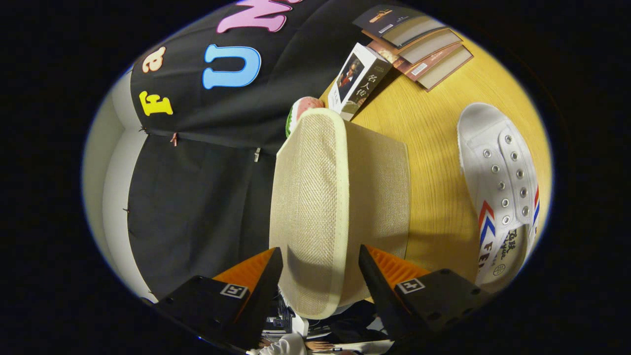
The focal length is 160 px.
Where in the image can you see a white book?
(357, 81)

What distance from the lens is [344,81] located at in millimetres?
343

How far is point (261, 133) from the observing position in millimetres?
1000

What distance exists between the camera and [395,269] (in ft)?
0.304

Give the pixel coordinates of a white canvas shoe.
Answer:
(503, 192)

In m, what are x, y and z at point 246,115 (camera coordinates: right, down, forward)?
(-0.453, -0.484, 0.835)

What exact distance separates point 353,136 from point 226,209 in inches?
41.79

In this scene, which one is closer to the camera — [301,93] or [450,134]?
[450,134]

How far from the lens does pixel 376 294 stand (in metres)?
0.081

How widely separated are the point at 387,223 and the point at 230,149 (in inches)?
47.35

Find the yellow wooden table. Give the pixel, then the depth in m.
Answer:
[434, 148], 0.192 m

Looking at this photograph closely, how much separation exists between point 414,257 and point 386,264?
5.87 inches

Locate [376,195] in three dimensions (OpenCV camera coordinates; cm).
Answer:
(6.6, 1.5, 18.0)

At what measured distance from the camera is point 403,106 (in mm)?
244

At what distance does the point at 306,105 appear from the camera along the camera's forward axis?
0.532 m

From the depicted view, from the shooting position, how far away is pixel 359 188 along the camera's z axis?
0.542 feet

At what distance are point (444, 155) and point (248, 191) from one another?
1089 mm

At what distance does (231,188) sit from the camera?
3.283ft

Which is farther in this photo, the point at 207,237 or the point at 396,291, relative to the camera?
the point at 207,237

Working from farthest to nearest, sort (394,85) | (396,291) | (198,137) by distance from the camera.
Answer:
(198,137)
(394,85)
(396,291)

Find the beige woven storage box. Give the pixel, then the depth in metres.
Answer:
(379,196), 0.183 metres

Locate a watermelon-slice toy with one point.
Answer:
(300,111)
